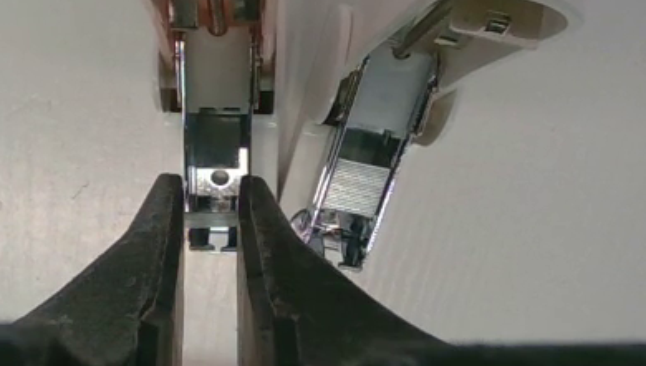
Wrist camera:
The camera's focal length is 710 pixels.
<question>What's the depth of the point at (192, 131) in this frame?</question>
<answer>About 15.3 cm.</answer>
<question>does the point at (471, 265) sit further than 8 cm away from the lens
True or false?</question>
<answer>True.</answer>
<question>If I drew a straight line from the point at (227, 116) to the point at (506, 4), how long would it be?</question>
<answer>About 7.1 cm.</answer>
<question>Find the depth of the point at (91, 43).</question>
<answer>About 15.9 cm.</answer>
<question>Please identify which of the point at (499, 106) and the point at (506, 4) is nearest the camera.</question>
<answer>The point at (506, 4).</answer>
<question>What is the depth value of the point at (269, 322)?</question>
<answer>About 7.8 cm.</answer>
<question>Estimate how far from the lens the point at (227, 116) is.</question>
<answer>About 15.3 cm.</answer>
